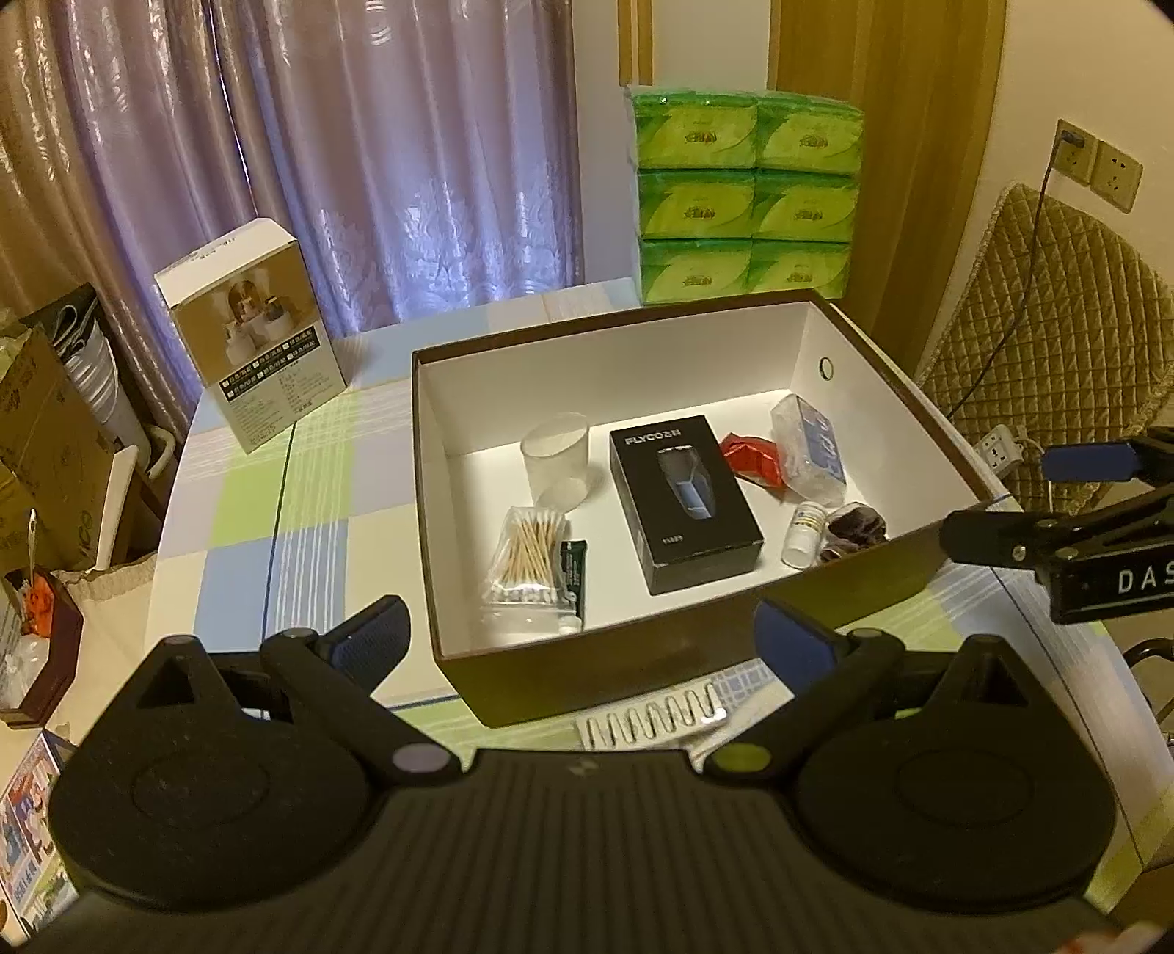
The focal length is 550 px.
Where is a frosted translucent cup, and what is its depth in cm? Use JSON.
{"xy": [556, 445], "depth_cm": 39.2}
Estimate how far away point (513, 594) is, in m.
0.348
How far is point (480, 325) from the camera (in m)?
0.575
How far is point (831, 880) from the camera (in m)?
0.040
